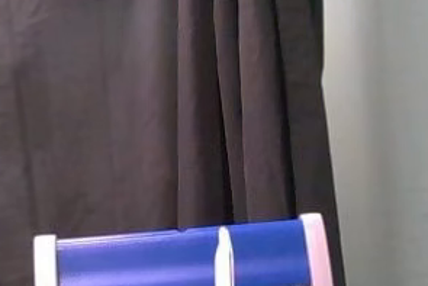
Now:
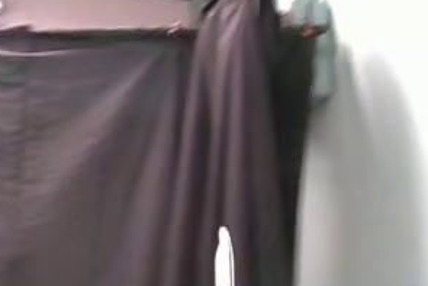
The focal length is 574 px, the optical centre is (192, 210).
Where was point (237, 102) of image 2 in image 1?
out of view
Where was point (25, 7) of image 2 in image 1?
out of view
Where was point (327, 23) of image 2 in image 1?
out of view
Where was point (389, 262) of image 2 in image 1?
[427, 0]
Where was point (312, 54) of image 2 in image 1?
out of view
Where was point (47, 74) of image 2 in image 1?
out of view
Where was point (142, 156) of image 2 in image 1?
out of view
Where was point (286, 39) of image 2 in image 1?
out of view
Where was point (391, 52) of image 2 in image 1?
out of view
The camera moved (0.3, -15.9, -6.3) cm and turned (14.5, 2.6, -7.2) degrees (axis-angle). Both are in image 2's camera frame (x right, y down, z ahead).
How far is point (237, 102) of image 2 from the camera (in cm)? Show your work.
Match in image 1: out of view, so can't triangulate
Estimated depth: about 112.4 cm
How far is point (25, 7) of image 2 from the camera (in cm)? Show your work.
Match in image 1: out of view, so can't triangulate
Estimated depth: about 266.2 cm
